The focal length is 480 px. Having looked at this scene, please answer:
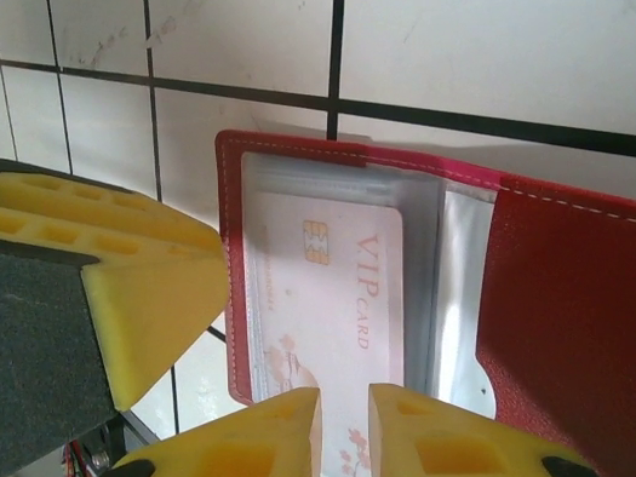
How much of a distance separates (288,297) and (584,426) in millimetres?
81

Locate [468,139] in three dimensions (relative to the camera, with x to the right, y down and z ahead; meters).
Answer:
(0.034, -0.022, 0.107)

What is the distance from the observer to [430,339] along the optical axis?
118 mm

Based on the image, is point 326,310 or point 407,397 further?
point 326,310

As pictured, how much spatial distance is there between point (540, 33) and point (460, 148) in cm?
2.8

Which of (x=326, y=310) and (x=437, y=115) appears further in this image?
(x=326, y=310)

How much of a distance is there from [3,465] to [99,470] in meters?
0.266

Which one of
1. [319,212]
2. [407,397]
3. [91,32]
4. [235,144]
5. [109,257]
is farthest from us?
[91,32]

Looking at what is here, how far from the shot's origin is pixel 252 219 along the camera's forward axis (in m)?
0.148

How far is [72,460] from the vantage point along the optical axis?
13.85 inches

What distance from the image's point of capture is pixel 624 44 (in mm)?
83

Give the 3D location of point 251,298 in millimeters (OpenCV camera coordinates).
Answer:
(-22, 20, 161)

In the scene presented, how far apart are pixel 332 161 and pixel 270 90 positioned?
36mm

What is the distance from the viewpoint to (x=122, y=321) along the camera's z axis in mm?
102

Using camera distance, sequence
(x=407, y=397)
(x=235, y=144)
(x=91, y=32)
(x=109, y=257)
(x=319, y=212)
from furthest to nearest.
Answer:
1. (x=91, y=32)
2. (x=235, y=144)
3. (x=319, y=212)
4. (x=109, y=257)
5. (x=407, y=397)

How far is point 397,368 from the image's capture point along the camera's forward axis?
4.72 inches

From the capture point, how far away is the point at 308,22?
0.132 metres

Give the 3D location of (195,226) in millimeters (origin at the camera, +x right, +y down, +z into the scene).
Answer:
(-36, -3, 141)

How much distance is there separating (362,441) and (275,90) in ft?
0.347

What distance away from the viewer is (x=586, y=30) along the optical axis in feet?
0.283

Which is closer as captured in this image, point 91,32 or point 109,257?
point 109,257

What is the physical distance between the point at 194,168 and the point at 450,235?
11.4 centimetres

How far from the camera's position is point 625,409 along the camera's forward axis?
0.295 feet
